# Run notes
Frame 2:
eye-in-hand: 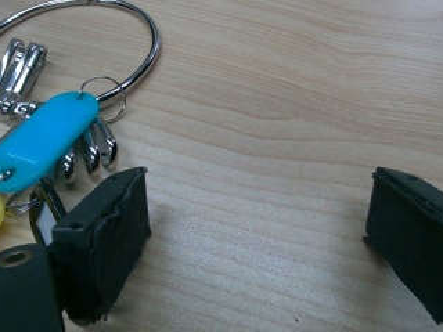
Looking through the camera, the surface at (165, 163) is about 116 millimeters away.
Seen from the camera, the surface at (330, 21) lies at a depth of 154 millimeters.
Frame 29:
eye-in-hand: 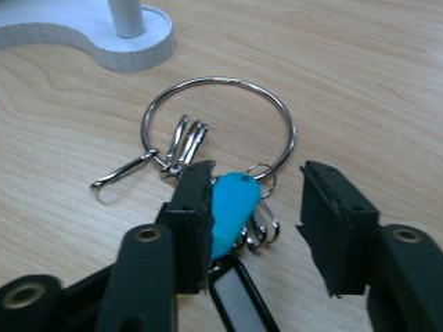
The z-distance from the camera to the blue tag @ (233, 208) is 128 millimeters.
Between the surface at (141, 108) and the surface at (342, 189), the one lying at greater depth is the surface at (141, 108).
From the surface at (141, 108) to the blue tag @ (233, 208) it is 96 millimeters.
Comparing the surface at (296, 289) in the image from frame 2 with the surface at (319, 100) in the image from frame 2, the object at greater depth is the surface at (319, 100) in the image from frame 2.
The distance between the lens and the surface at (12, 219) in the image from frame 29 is 145 millimeters.
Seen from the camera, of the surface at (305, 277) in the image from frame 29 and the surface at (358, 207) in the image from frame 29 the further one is the surface at (305, 277) in the image from frame 29.
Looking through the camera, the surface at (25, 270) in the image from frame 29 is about 132 millimeters away.
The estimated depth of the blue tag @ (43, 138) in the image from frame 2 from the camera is 100 millimeters.
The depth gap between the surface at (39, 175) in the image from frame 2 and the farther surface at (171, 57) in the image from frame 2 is 48 millimeters.
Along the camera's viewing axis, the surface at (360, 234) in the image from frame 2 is 102 millimeters out.
